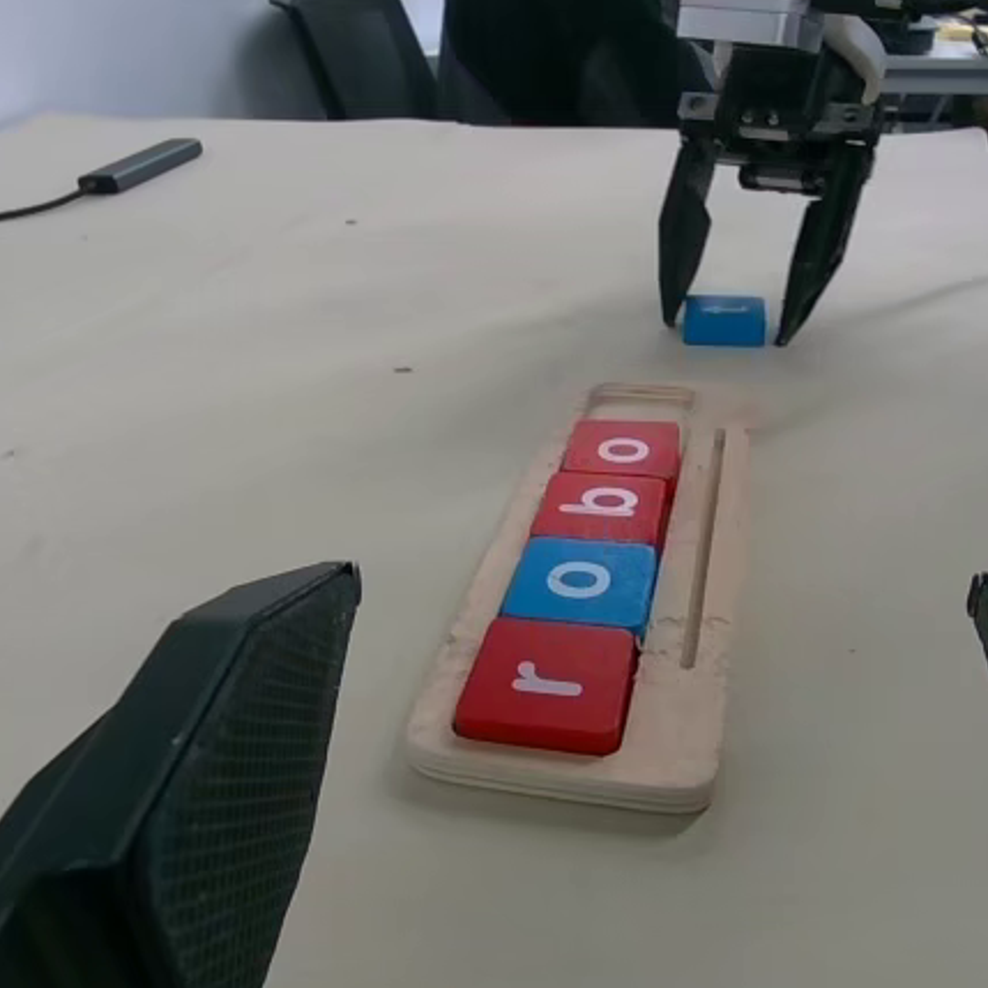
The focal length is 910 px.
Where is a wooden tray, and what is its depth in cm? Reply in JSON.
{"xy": [662, 770], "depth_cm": 18.5}
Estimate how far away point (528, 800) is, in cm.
19.2
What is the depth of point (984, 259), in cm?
47.2
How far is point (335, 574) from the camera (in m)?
0.095
